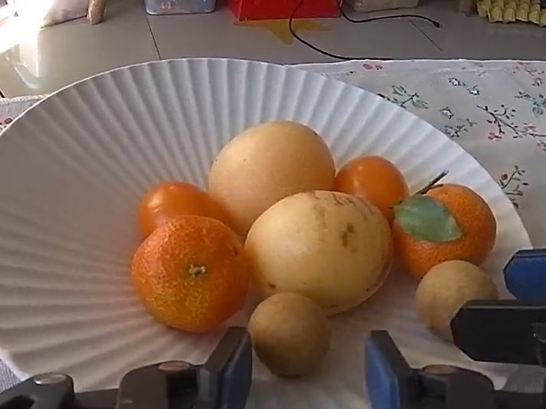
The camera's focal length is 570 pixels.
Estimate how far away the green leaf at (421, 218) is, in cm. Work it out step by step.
Real span ≈ 2.0 cm
Opposite edges: (395, 218), (454, 218)
Span in pixels = 454 - 395 = 59 px
Depth = focal length · real span / span in pixels = 570 · 2.0 / 59 = 19.3 cm
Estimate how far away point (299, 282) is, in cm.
18.1
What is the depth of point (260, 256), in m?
0.19
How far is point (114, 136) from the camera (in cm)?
23.6
